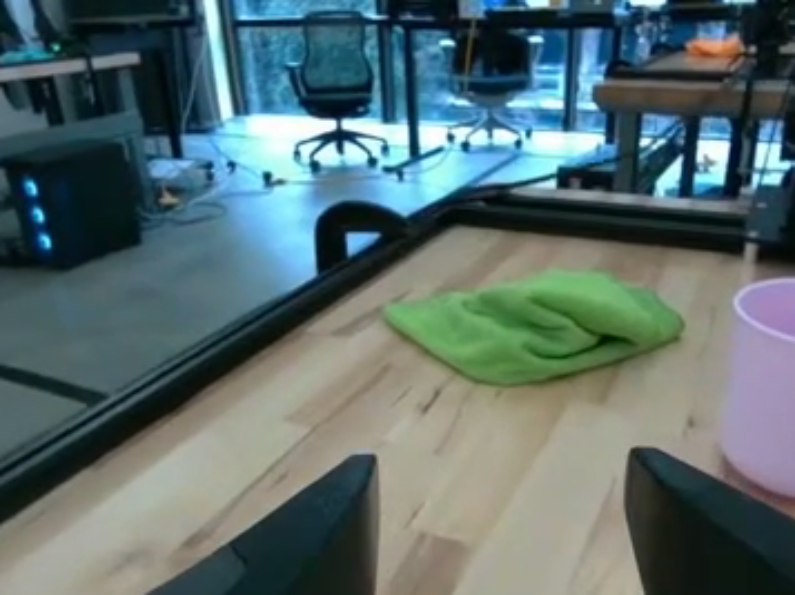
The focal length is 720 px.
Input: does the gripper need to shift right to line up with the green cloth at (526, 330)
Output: Yes
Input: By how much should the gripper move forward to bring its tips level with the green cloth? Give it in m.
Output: 0.356
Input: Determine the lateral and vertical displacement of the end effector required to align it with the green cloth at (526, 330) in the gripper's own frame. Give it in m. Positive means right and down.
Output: [0.050, 0.091]
